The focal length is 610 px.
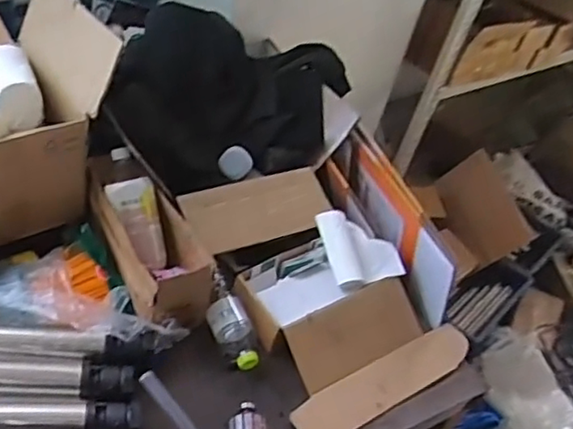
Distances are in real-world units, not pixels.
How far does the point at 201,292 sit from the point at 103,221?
20.3 cm

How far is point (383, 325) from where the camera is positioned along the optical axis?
1086mm

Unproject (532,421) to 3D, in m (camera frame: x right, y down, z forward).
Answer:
(0.666, 0.581, 1.808)

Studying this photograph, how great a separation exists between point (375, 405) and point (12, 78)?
791 millimetres

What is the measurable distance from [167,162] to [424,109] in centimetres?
131.4

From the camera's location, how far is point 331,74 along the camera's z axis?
132.8 cm

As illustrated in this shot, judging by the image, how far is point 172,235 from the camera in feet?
3.348

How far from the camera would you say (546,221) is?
98.39 inches

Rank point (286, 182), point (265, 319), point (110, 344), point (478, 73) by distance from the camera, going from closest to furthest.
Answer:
point (110, 344) → point (265, 319) → point (286, 182) → point (478, 73)

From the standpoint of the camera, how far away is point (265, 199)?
109.3 centimetres

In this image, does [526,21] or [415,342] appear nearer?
[415,342]

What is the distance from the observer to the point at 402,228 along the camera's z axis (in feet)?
3.790

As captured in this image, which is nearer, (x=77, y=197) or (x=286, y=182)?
(x=77, y=197)

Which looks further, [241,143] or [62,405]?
[241,143]

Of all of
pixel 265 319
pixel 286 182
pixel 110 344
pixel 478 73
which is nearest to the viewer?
pixel 110 344

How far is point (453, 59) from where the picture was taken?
2064 mm

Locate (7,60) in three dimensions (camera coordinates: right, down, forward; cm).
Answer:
(-47.7, -26.4, 101.1)

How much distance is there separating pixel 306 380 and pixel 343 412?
73mm

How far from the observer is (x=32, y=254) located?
0.954 m

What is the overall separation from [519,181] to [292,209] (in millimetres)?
1686

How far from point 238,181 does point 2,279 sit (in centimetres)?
46.8

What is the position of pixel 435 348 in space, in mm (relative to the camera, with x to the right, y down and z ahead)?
(235, 224, 1053)

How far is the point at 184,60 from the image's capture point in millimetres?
1161
